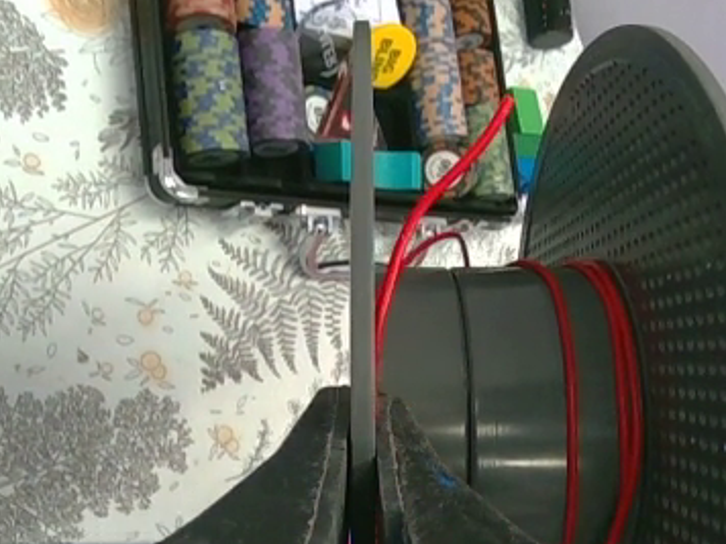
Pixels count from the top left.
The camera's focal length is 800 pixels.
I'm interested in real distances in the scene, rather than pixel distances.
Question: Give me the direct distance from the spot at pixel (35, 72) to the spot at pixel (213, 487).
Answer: ~238 mm

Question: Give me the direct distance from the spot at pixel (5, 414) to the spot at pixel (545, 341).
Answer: ~283 mm

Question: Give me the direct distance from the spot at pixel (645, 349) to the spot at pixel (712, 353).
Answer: ~29 mm

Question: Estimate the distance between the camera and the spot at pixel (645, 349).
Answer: ~166 mm

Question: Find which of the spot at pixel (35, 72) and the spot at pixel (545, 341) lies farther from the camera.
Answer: the spot at pixel (35, 72)

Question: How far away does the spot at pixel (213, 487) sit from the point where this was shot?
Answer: ~435 mm

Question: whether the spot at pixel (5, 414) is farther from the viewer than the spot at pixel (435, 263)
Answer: no

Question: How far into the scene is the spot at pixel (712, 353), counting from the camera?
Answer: ~137 mm

